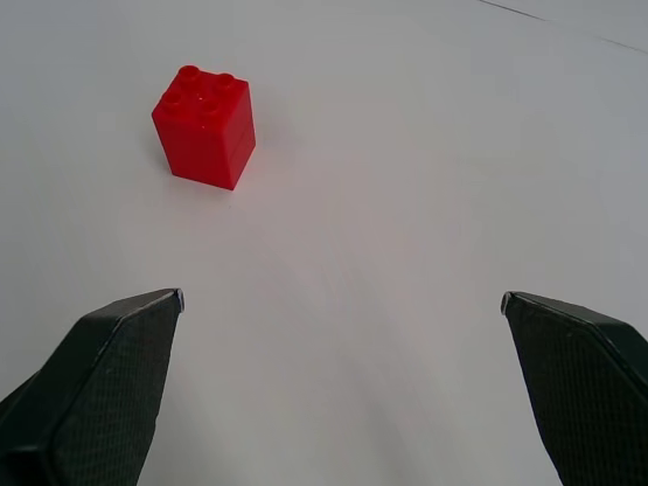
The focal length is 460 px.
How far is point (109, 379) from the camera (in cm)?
6.6
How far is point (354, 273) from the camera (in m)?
0.188
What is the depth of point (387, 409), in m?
0.156
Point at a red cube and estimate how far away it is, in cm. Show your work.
Pixel: (202, 117)
Edges: (190, 179), (218, 75)
Span in pixels = √((218 - 190)² + (179 - 75)²) = 108 px
Physical span ≈ 4.7 cm
Depth = focal length × physical span / span in pixels = 460 × 4.7 / 108 = 20.0 cm
